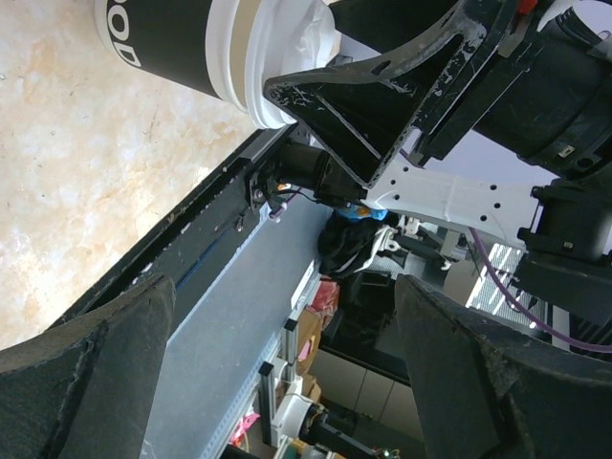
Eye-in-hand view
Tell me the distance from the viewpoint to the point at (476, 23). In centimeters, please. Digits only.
13.5
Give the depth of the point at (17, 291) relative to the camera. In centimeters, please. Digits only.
26.7
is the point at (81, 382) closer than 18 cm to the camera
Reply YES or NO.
YES
